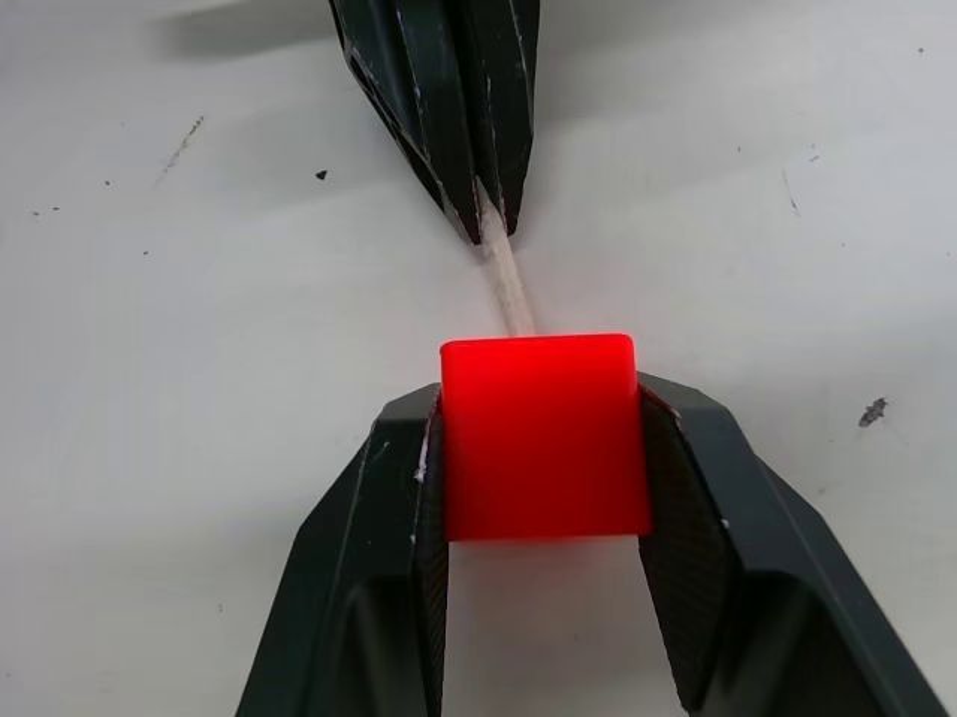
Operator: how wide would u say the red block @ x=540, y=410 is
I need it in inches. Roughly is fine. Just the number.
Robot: 1
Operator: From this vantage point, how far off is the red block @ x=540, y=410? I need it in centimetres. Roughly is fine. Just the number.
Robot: 8
